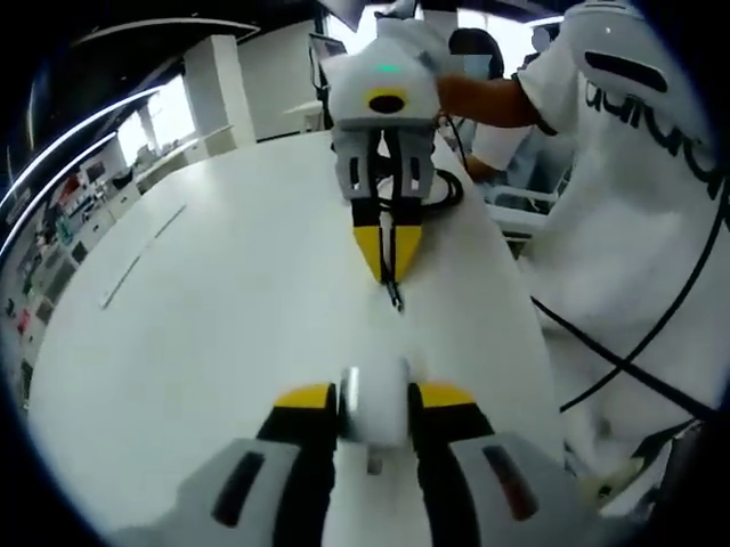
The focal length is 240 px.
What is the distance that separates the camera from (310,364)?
0.468ft

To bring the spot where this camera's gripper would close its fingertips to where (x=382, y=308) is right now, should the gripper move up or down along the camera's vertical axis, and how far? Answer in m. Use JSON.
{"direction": "up", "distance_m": 0.025}

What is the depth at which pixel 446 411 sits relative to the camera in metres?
0.078

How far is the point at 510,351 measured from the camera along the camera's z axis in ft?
0.439

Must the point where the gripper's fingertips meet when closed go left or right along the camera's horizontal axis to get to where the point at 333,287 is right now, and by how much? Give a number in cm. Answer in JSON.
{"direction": "left", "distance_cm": 2.7}

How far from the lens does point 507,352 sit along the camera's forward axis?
13.3cm

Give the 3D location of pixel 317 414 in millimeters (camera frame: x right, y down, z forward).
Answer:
(-20, 54, 78)

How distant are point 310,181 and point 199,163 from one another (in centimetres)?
79.1

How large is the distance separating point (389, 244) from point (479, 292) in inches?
3.64

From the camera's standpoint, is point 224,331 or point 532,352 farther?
point 224,331

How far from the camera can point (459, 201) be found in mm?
265

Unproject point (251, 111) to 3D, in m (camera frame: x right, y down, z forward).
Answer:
(-2.816, -3.834, 4.202)

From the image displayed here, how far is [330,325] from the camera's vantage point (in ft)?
0.534

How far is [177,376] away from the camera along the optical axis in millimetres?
132

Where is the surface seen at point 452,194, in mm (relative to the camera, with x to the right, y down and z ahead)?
(103, -99, 278)

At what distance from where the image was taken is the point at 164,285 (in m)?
0.211

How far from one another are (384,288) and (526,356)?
0.116 m

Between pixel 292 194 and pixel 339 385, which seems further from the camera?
pixel 292 194

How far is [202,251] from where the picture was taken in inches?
9.81

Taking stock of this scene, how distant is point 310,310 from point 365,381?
0.086 m

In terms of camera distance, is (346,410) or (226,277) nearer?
(346,410)

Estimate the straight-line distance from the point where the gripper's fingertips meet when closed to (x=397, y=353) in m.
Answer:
0.027

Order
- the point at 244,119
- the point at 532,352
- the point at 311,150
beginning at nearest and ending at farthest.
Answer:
the point at 532,352 < the point at 311,150 < the point at 244,119

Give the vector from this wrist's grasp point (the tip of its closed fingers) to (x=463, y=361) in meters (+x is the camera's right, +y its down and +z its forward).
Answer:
(0.060, 0.005, 0.010)

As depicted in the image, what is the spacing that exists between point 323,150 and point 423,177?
36.9 cm

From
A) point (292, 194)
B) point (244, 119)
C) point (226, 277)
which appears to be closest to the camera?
point (226, 277)

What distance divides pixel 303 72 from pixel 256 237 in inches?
217.14
